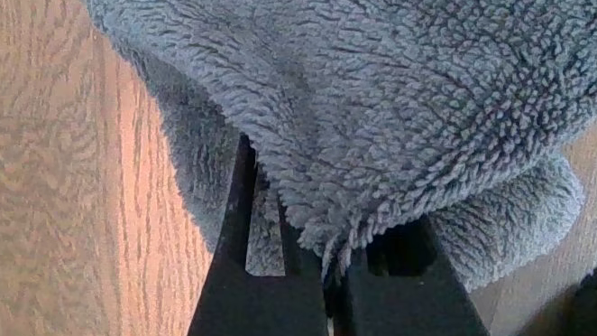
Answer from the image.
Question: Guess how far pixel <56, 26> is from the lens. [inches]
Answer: 17.3 inches.

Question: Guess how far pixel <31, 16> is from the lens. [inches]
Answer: 17.1 inches.

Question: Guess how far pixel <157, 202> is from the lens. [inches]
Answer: 20.3 inches.

